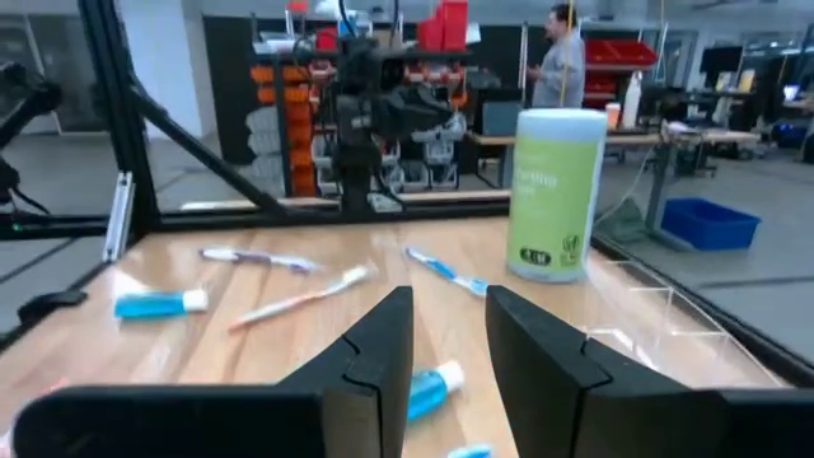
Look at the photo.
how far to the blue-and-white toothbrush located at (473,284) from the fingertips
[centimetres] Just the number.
43.4
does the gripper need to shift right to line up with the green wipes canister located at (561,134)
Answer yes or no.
Yes.
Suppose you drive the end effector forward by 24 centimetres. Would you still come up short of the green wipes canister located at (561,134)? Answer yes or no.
Yes.
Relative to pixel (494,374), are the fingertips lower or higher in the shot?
Higher.
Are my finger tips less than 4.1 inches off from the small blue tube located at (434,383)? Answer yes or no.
No.
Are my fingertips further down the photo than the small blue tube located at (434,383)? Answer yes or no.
No.
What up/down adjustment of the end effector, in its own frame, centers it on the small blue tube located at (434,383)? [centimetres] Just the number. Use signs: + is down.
17.9
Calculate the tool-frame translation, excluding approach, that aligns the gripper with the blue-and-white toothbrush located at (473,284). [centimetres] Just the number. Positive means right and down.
(7.1, 19.5)
